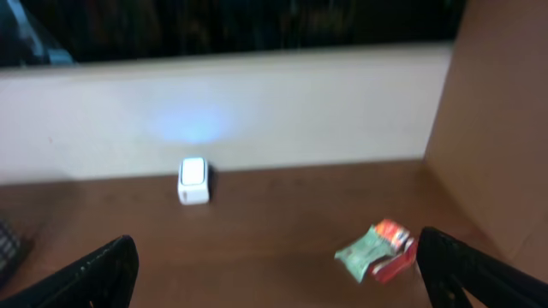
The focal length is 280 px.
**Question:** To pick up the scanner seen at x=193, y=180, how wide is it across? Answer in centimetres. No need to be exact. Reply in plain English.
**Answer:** Measured across, the scanner seen at x=193, y=180 comes to 9 centimetres.

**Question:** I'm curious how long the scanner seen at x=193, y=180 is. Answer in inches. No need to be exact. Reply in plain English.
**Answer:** In real life, the scanner seen at x=193, y=180 is about 6 inches long.

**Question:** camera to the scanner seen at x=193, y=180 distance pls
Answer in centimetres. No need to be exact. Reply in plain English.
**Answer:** The scanner seen at x=193, y=180 sits 84 centimetres from the camera.

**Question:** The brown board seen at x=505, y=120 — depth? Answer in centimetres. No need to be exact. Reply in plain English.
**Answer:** The camera is separated from the brown board seen at x=505, y=120 by 62 centimetres.

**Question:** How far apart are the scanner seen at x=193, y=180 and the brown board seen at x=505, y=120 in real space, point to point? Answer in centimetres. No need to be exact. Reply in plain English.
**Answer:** The scanner seen at x=193, y=180 and the brown board seen at x=505, y=120 sit about 81 centimetres from each other.

